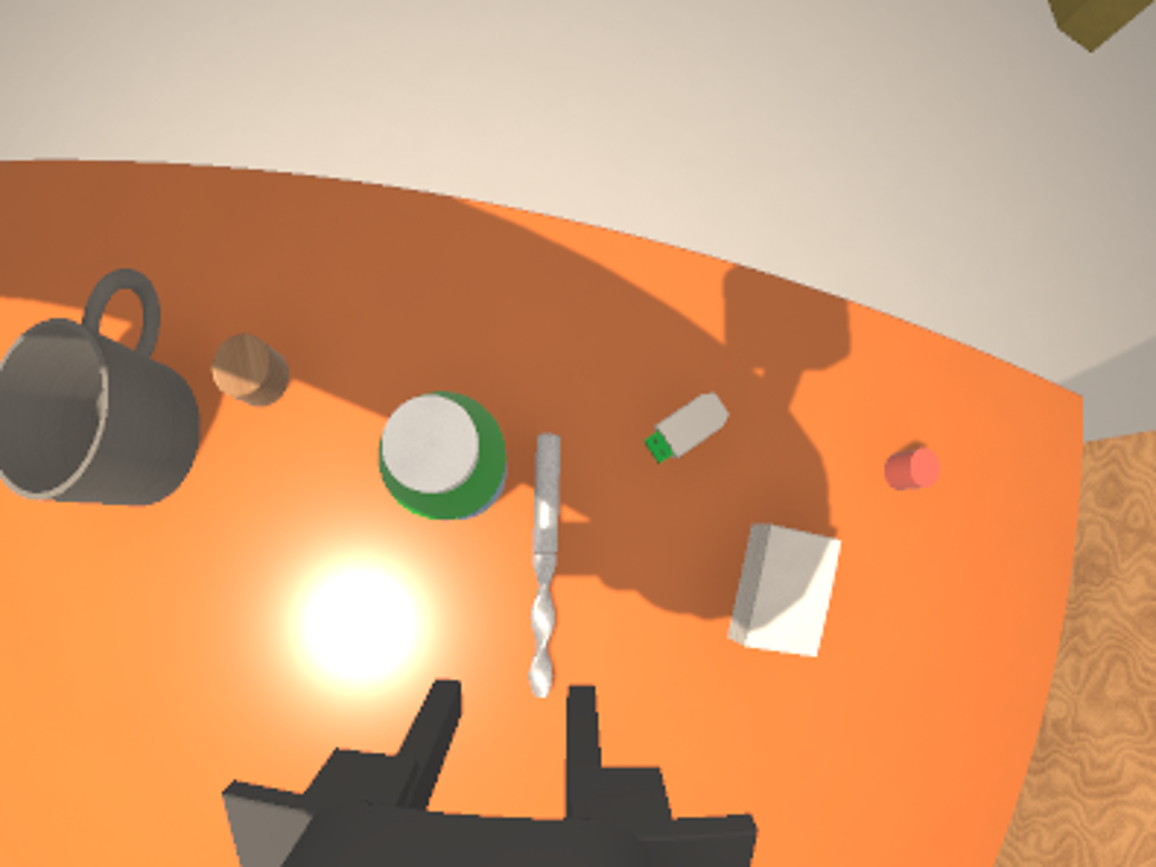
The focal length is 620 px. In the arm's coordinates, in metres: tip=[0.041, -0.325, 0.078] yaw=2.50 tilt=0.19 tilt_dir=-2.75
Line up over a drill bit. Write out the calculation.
Drill bit: pixel (544, 556)
Where the gripper would land: (510, 618)
Offset right in the image ≈ 0.015 m
Offset up in the image ≈ 0.031 m
Image right, in the arm's axes = (cos(yaw), sin(yaw)) = (cos(2.50), sin(2.50)) = (-0.801, 0.598)
Image up, in the arm's axes = (-sin(yaw), cos(yaw)) = (-0.598, -0.801)
Move = offset right * image right + offset up * image up = 0.015 * (-0.801, 0.598) + 0.031 * (-0.598, -0.801) = (-0.031, -0.016) m
Goal = tip + move = (0.041, -0.325) + (-0.031, -0.016) = (0.010, -0.341) m
Distance to move = sqrt((-0.031)^2 + (-0.016)^2) = 0.035 m
Lined up before moving (within 0.02 m)? 0.035 >= 0.02, so no
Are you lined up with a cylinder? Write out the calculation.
Cylinder: pixel (249, 372)
Where the gripper would land: (510, 618)
Offset right in the image ≈ -0.129 m
Offset up in the image ≈ 0.113 m
Image right, in the arm's axes = (cos(yaw), sin(yaw)) = (cos(2.50), sin(2.50)) = (-0.801, 0.598)
Image up, in the arm's axes = (-sin(yaw), cos(yaw)) = (-0.598, -0.801)
Move = offset right * image right + offset up * image up = -0.129 * (-0.801, 0.598) + 0.113 * (-0.598, -0.801) = (0.036, -0.168) m
Goal = tip + move = (0.041, -0.325) + (0.036, -0.168) = (0.077, -0.493) m
Distance to move = sqrt(0.036^2 + (-0.168)^2) = 0.172 m
Lined up (within 0.02 m)? 0.172 >= 0.02, so no
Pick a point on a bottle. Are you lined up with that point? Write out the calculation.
Bottle: pixel (442, 456)
Where the gripper would land: (510, 618)
Offset right in the image ≈ -0.023 m
Offset up in the image ≈ 0.068 m
Image right, in the arm's axes = (cos(yaw), sin(yaw)) = (cos(2.50), sin(2.50)) = (-0.801, 0.598)
Image up, in the arm's axes = (-sin(yaw), cos(yaw)) = (-0.598, -0.801)
Move = offset right * image right + offset up * image up = -0.023 * (-0.801, 0.598) + 0.068 * (-0.598, -0.801) = (-0.022, -0.068) m
Goal = tip + move = (0.041, -0.325) + (-0.022, -0.068) = (0.019, -0.393) m
Distance to move = sqrt((-0.022)^2 + (-0.068)^2) = 0.071 m
Lined up (within 0.02 m)? 0.071 >= 0.02, so no
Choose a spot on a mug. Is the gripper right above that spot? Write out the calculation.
Mug: pixel (65, 410)
Where the gripper would land: (510, 618)
Offset right in the image ≈ -0.248 m
Offset up in the image ≈ 0.094 m
Image right, in the arm's axes = (cos(yaw), sin(yaw)) = (cos(2.50), sin(2.50)) = (-0.801, 0.598)
Image up, in the arm's axes = (-sin(yaw), cos(yaw)) = (-0.598, -0.801)
Move = offset right * image right + offset up * image up = -0.248 * (-0.801, 0.598) + 0.094 * (-0.598, -0.801) = (0.142, -0.224) m
Goal = tip + move = (0.041, -0.325) + (0.142, -0.224) = (0.183, -0.549) m
Distance to move = sqrt(0.142^2 + (-0.224)^2) = 0.265 m
Lined up (within 0.02 m)? 0.265 >= 0.02, so no
